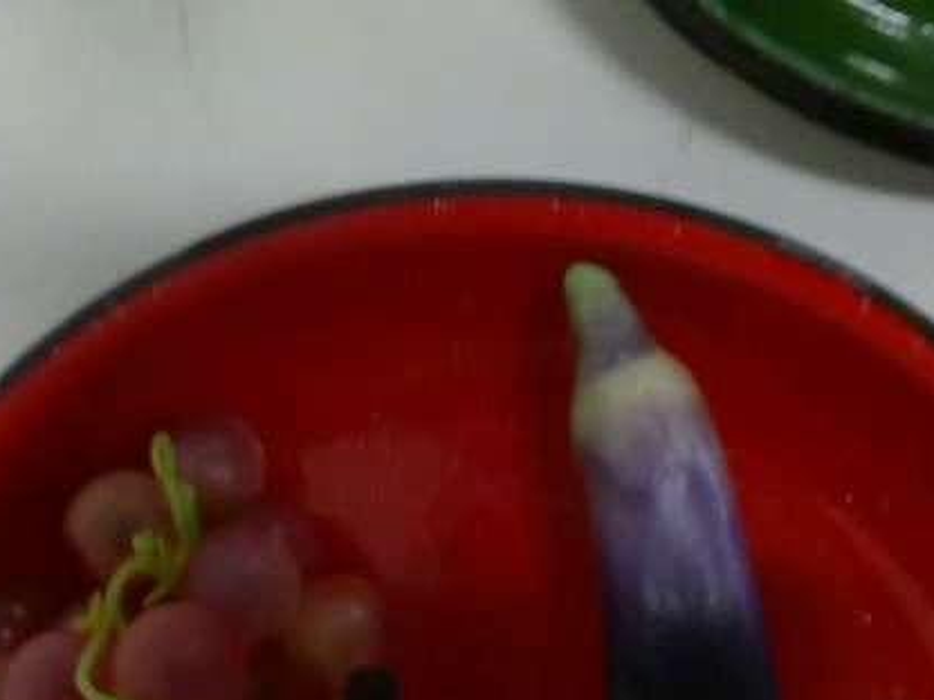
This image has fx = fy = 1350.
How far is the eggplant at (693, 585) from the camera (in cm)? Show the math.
Real size ~ 2.5 cm
Endpoints: (603, 593), (755, 581)
Apparent size = sqrt((755 - 603)**2 + (593 - 581)**2) = 152 px
Distance = focal length * real size / apparent size = 1350 * 2.5 / 152 = 22.2 cm
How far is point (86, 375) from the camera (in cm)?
23.5
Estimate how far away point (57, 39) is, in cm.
27.1
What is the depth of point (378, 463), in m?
0.259
